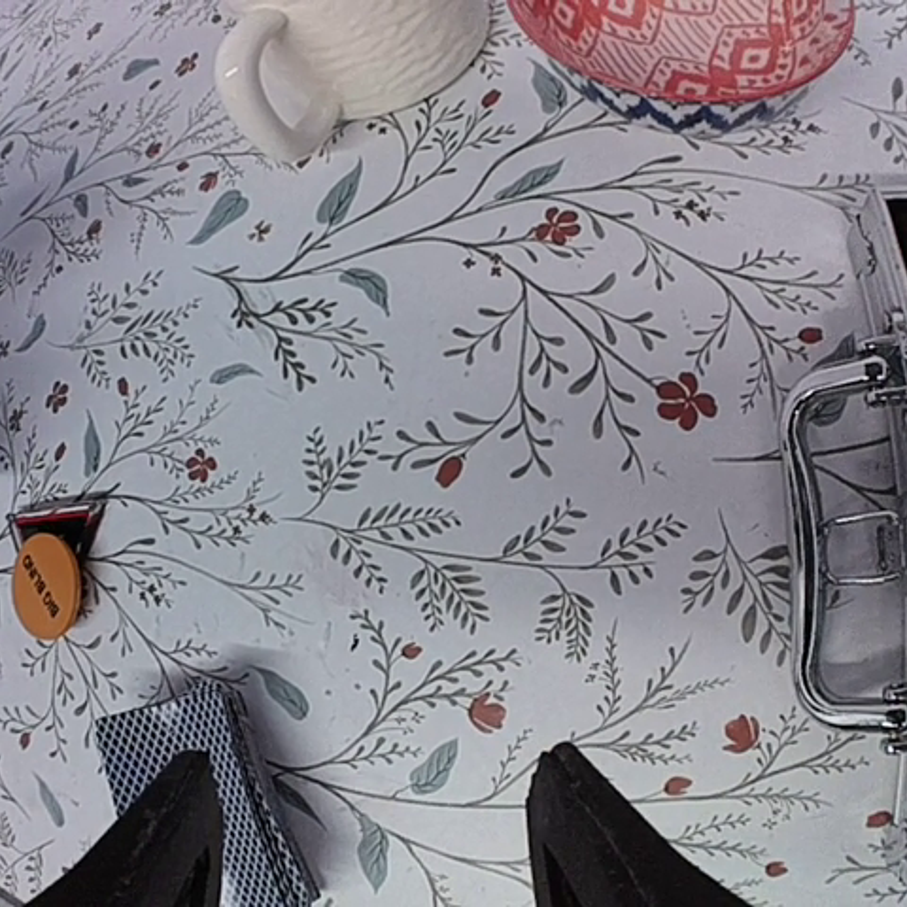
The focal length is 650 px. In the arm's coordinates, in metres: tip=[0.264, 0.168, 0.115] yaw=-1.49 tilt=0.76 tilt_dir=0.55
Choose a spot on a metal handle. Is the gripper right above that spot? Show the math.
Metal handle: at (881, 717)
Spot straight below the gripper: (508, 685)
Gap right in the picture ~ 0.110 m
Gap up in the picture ~ -0.014 m
Picture right, in the arm's axes = (cos(yaw), sin(yaw)) = (cos(-1.49), sin(-1.49)) = (0.081, -0.997)
Picture up, in the arm's axes = (-sin(yaw), cos(yaw)) = (0.997, 0.081)
Move = gap right * picture right + gap up * picture up = 0.110 * (0.081, -0.997) + (-0.014) * (0.997, 0.081) = (-0.005, -0.111) m
Target = tip + move = (0.264, 0.168) + (-0.005, -0.111) = (0.259, 0.057) m
Distance to move = sqrt((-0.005)**2 + (-0.111)**2) = 0.111 m
Lined up (within 0.02 m)? 0.111 >= 0.02, so no
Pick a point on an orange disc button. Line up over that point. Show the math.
Orange disc button: at (46, 571)
Spot straight below the gripper: (508, 685)
Gap right in the picture ~ -0.195 m
Gap up in the picture ~ 0.039 m
Picture right, in the arm's axes = (cos(yaw), sin(yaw)) = (cos(-1.49), sin(-1.49)) = (0.081, -0.997)
Picture up, in the arm's axes = (-sin(yaw), cos(yaw)) = (0.997, 0.081)
Move = gap right * picture right + gap up * picture up = -0.195 * (0.081, -0.997) + 0.039 * (0.997, 0.081) = (0.023, 0.198) m
Target = tip + move = (0.264, 0.168) + (0.023, 0.198) = (0.287, 0.366) m
Distance to move = sqrt(0.023**2 + 0.198**2) = 0.199 m
Lined up before the move (within 0.02 m)? 0.199 >= 0.02, so no
